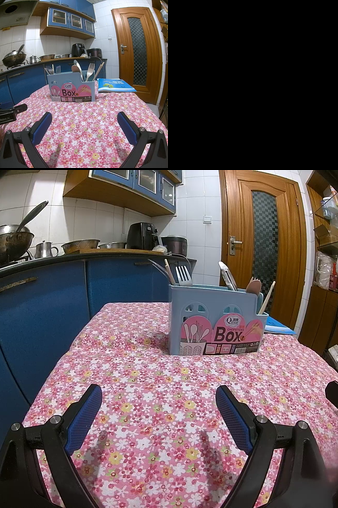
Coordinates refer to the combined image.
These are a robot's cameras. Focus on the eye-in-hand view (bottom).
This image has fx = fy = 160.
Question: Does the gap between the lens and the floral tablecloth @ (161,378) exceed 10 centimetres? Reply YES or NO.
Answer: YES

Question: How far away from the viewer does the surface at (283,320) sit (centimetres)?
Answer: That's 128 centimetres.

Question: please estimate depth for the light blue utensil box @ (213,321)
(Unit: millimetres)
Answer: I'd say 247 millimetres.

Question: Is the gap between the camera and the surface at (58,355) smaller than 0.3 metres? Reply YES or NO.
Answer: NO

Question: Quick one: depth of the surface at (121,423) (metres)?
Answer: Close to 0.14 metres.

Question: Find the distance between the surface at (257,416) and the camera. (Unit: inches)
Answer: Depth: 3 inches.

